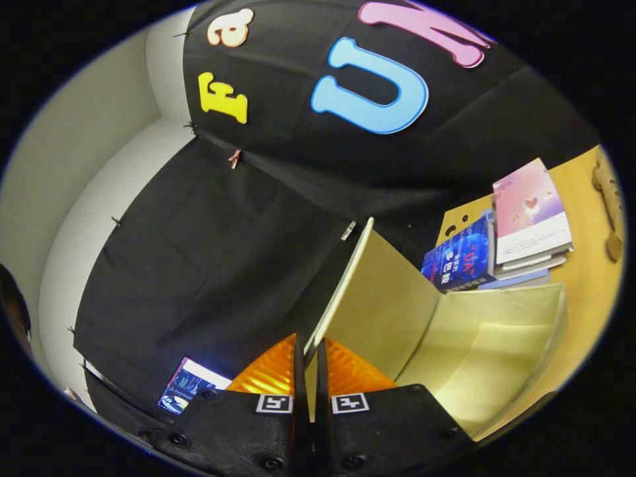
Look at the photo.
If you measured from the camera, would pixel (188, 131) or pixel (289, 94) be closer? pixel (289, 94)
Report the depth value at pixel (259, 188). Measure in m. 1.020m
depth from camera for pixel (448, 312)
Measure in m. 0.266m
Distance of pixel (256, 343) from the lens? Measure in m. 0.800m
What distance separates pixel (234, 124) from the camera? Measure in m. 0.840m
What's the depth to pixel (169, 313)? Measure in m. 0.788m
